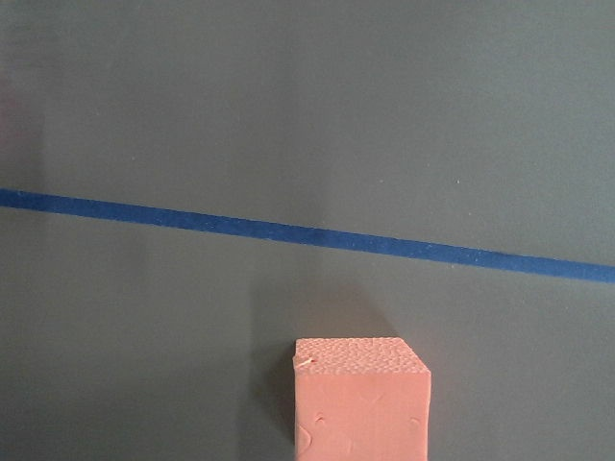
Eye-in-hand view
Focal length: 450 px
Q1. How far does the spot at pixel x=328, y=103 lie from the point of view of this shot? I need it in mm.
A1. 250 millimeters

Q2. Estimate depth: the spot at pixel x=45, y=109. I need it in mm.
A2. 249 millimeters

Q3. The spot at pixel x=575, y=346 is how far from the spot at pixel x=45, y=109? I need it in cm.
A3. 32.6 centimeters

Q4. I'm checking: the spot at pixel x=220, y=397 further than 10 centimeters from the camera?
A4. yes

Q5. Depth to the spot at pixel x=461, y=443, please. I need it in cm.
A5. 25.2 centimeters

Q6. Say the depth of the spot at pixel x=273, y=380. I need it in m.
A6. 0.251 meters

